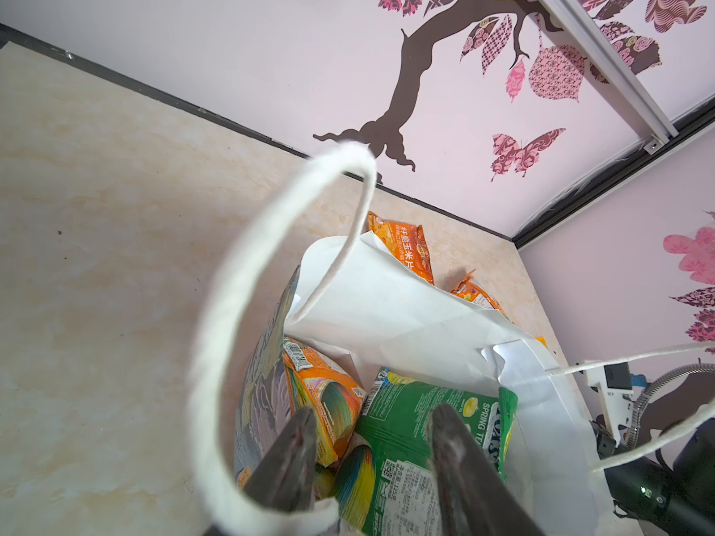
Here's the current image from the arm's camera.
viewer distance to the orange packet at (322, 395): 26.9 centimetres
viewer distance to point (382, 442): 26.2 centimetres
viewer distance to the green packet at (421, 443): 23.9 centimetres
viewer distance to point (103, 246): 34.5 centimetres
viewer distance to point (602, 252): 76.6 centimetres
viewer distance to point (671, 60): 54.2 centimetres
